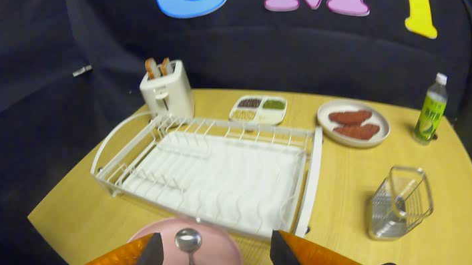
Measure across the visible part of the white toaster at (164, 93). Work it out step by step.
True span ≈ 12.6 cm
Edge pixels: (144, 100), (190, 86)
Span in the image = √((190 - 144)² + (100 - 86)²) = 48 px
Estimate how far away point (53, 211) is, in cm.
43.2
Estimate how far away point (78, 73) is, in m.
0.792
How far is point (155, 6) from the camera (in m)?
0.608
